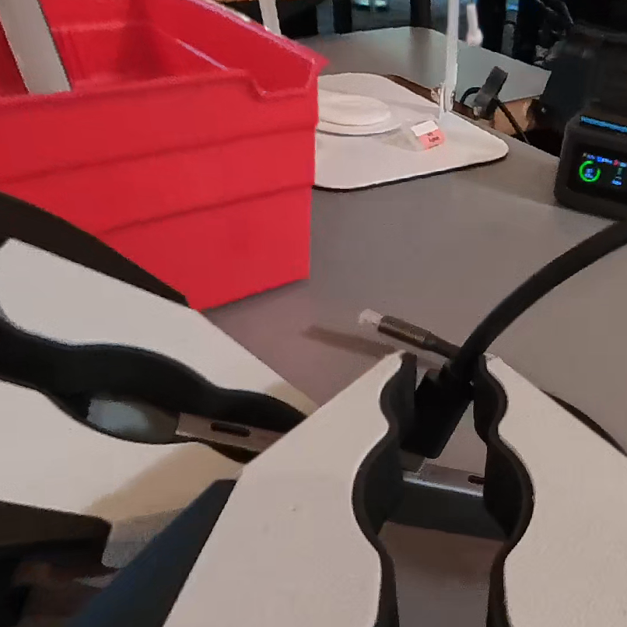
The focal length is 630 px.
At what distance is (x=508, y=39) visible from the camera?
2523 millimetres

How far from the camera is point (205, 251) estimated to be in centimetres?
29.7

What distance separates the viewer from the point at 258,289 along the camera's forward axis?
0.322 m

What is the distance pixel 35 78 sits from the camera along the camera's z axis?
392 millimetres

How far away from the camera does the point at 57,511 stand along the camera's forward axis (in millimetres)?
119

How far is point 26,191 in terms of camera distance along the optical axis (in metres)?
0.250

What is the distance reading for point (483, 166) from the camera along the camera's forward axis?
0.458m
